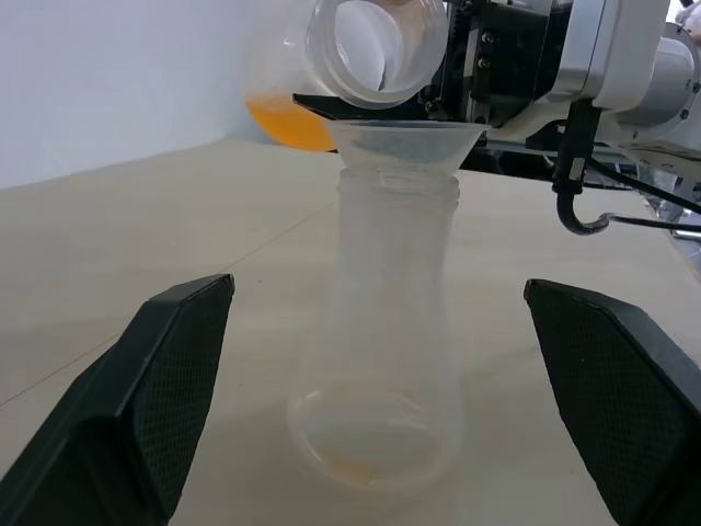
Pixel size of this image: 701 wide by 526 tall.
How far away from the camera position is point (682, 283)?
1.378ft

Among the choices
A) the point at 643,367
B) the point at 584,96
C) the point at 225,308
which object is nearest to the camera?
the point at 643,367

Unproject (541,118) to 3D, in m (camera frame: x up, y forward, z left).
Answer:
(0.068, 0.199, -0.089)

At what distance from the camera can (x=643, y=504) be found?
0.208ft

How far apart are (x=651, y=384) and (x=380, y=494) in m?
0.161

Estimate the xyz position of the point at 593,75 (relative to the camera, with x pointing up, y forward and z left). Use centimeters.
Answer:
(7.4, 16.6, -9.5)

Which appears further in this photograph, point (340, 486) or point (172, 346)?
point (340, 486)

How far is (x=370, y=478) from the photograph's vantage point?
0.664 ft

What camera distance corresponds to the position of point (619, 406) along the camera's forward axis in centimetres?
6.8

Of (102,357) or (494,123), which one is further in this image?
(494,123)

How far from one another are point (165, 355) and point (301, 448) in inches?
6.58

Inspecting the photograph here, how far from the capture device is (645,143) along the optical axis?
0.249 m

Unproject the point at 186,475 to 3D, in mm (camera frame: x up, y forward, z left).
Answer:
(-36, 73, 28)

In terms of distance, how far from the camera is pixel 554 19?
16.8 centimetres

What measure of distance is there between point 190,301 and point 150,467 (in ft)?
0.088

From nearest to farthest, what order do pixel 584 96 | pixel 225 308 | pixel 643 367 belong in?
pixel 643 367, pixel 225 308, pixel 584 96

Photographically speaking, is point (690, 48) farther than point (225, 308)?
Yes

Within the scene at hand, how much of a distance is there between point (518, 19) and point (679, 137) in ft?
0.459

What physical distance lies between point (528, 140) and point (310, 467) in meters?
0.197

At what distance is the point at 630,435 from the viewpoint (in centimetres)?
6.6

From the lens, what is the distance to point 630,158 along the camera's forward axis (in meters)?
0.280

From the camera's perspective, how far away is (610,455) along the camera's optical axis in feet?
0.229
